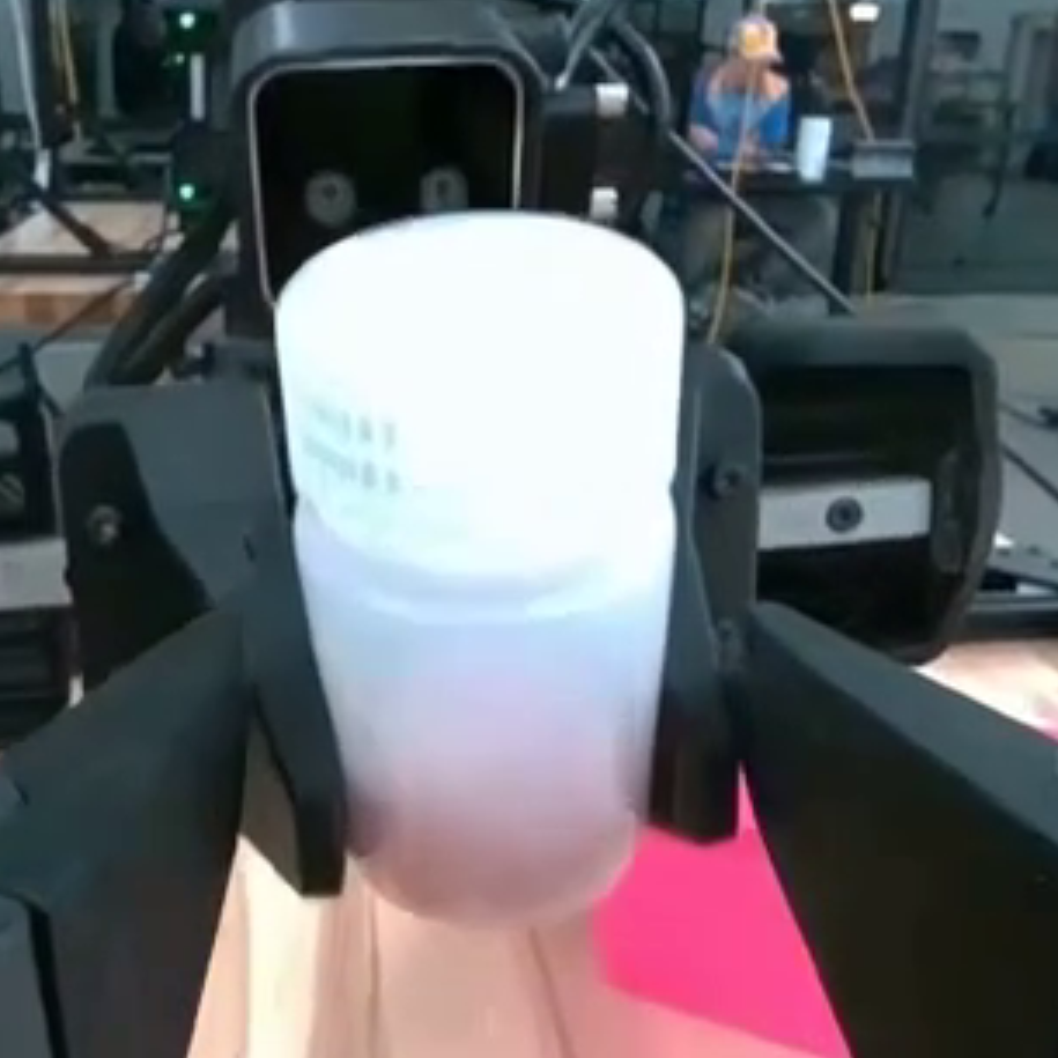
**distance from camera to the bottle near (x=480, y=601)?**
About 3.4 inches.

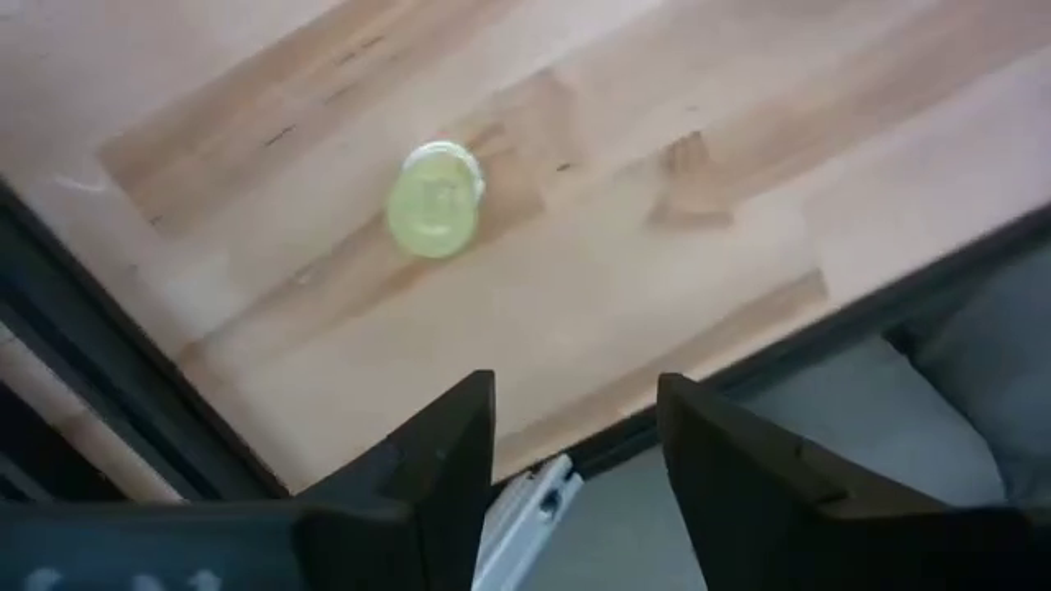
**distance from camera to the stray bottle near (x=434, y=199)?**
About 7.5 inches.

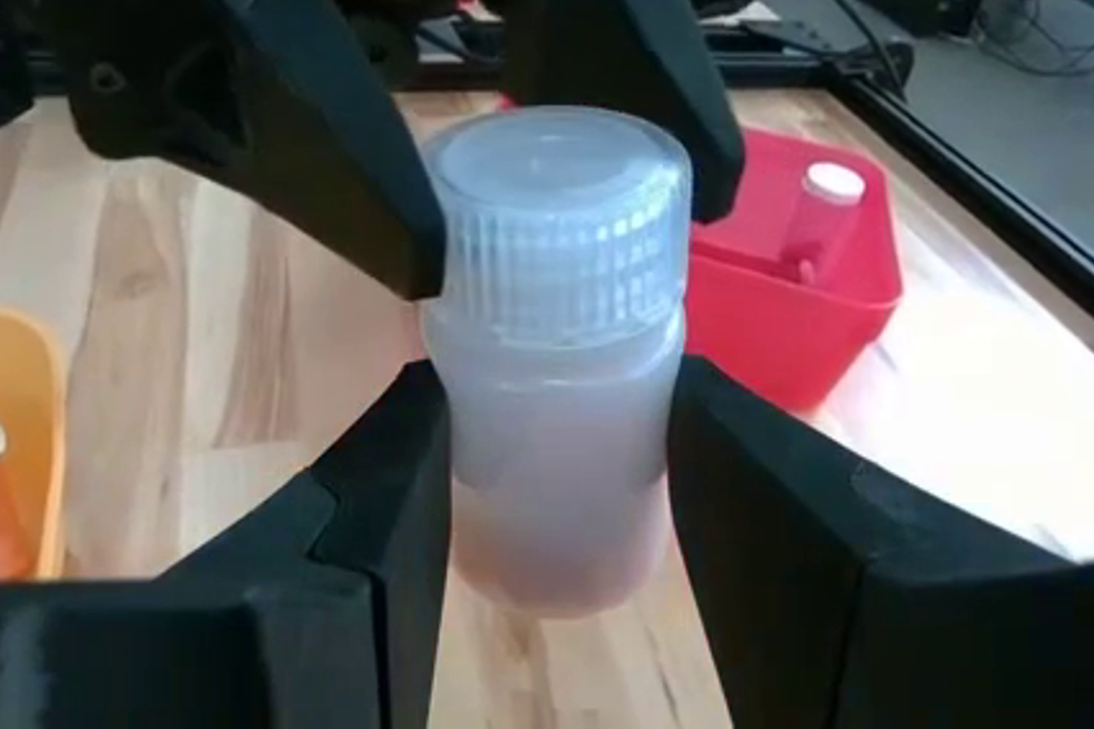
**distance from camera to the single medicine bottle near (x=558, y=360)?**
About 3.5 inches.

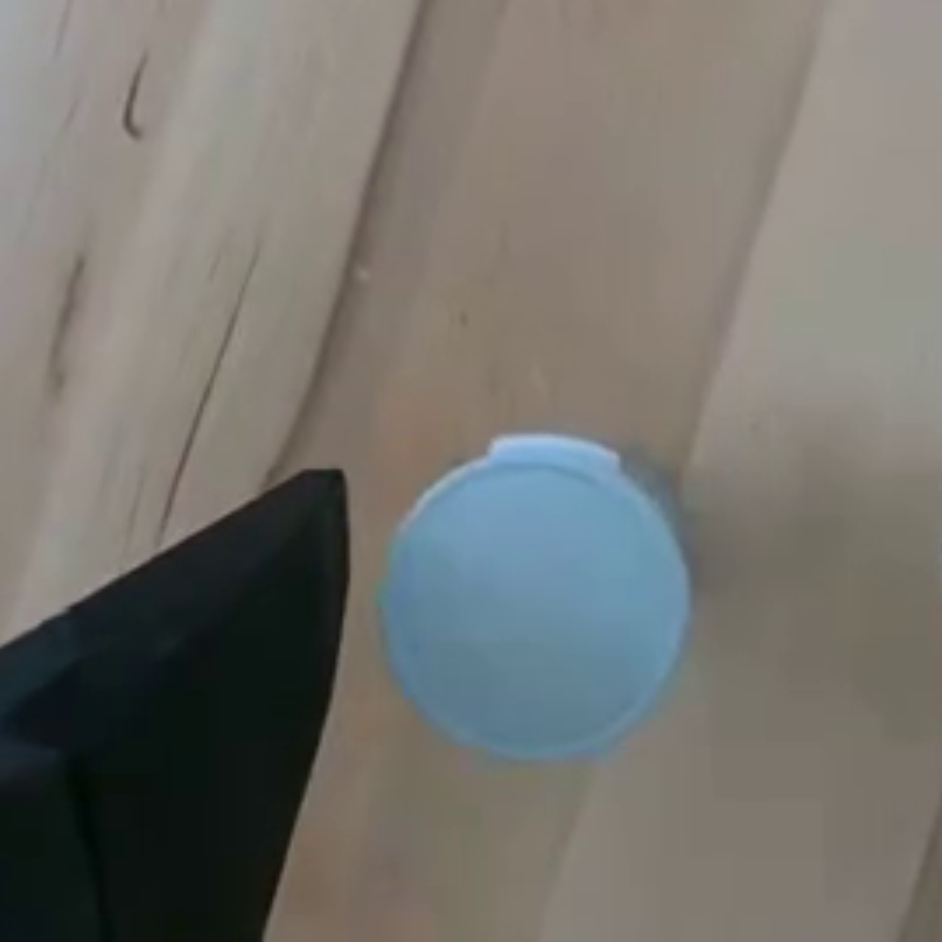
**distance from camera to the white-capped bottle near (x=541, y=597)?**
About 3.7 inches.

